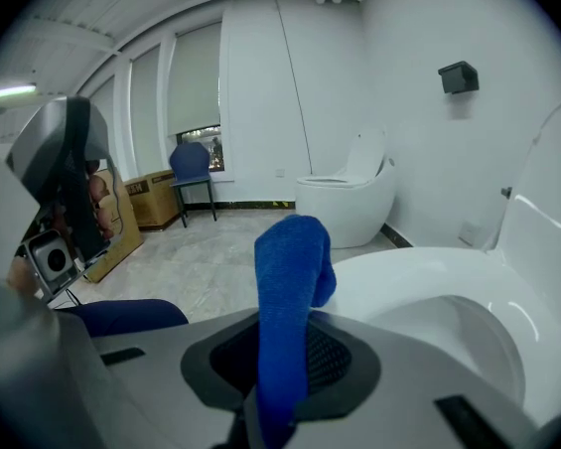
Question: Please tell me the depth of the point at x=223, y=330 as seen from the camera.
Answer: 0.063 m

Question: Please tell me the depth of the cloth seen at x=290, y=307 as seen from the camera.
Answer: 0.075 m

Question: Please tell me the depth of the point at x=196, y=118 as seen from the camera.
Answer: 1.414 m

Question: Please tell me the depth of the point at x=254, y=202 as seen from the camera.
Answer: 1.704 m

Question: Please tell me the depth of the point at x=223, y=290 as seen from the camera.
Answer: 0.651 m

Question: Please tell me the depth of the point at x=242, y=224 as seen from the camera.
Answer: 1.350 m

